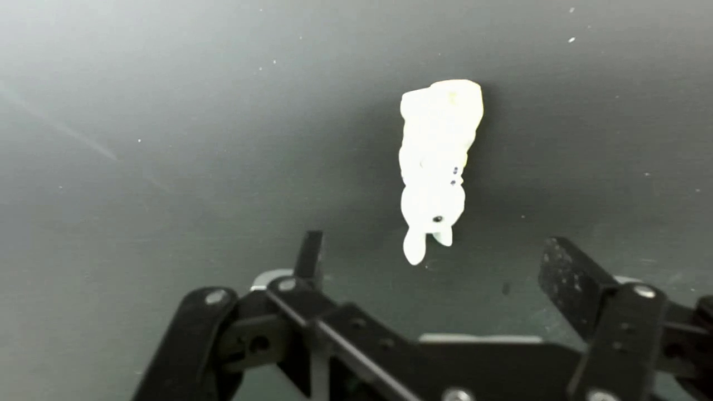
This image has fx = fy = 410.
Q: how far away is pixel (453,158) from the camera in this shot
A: 20.3 cm
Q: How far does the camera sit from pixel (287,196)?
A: 25.2 cm
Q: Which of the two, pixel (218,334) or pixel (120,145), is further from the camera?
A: Pixel (120,145)
